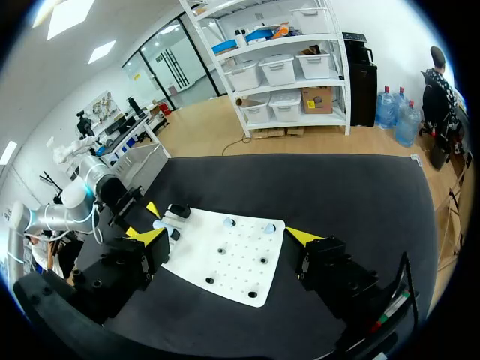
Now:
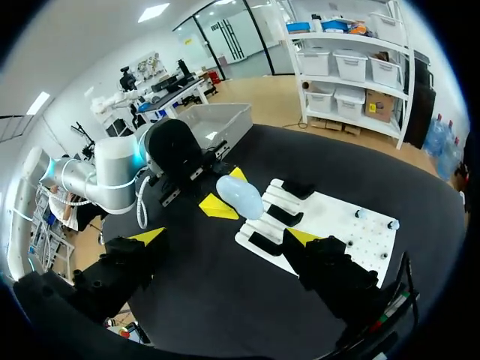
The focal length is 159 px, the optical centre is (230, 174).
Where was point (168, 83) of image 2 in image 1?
[118, 125]
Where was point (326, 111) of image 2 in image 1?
[265, 120]
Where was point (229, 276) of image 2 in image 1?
hidden
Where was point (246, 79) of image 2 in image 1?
[194, 105]
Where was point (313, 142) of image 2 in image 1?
[207, 164]
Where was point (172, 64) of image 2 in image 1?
[123, 102]
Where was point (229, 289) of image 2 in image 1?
[146, 291]
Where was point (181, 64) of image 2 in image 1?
[131, 101]
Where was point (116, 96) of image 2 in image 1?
[73, 145]
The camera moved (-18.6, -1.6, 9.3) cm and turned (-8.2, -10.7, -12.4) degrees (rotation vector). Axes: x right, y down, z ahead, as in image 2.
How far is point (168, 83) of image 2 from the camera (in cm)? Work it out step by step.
Same point in image 1: (118, 125)
Lens distortion: too large to triangulate
Estimated depth ≈ 173.3 cm
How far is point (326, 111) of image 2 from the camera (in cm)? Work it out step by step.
Same point in image 1: (265, 120)
Lens distortion: too large to triangulate
Estimated depth ≈ 132.0 cm
